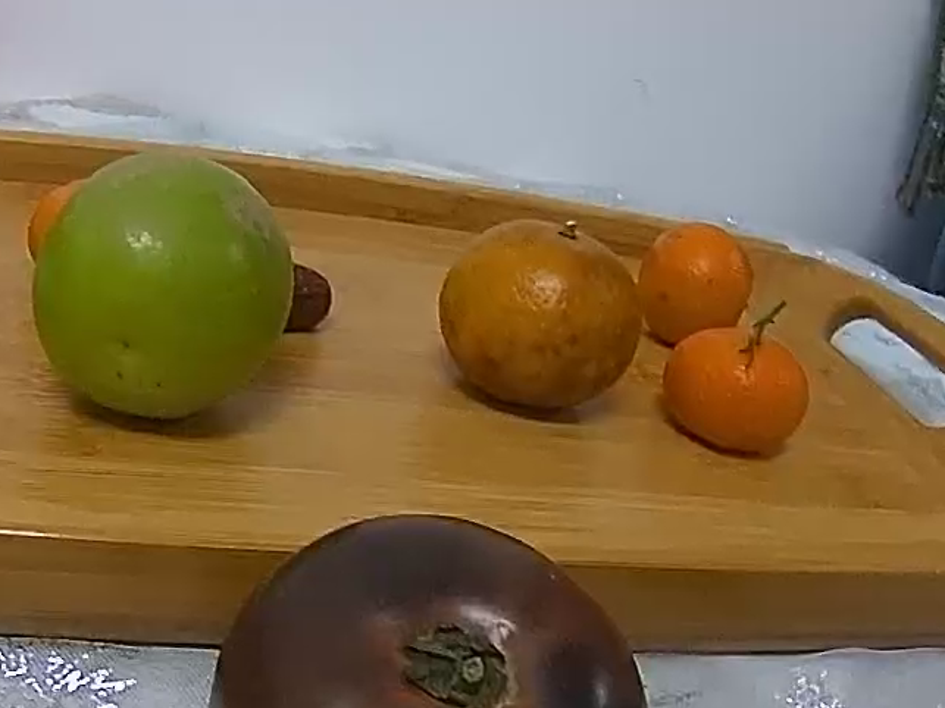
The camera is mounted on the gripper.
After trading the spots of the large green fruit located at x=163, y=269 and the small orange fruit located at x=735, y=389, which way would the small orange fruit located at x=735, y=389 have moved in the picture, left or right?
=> left
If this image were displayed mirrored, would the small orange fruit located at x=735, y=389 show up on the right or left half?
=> left
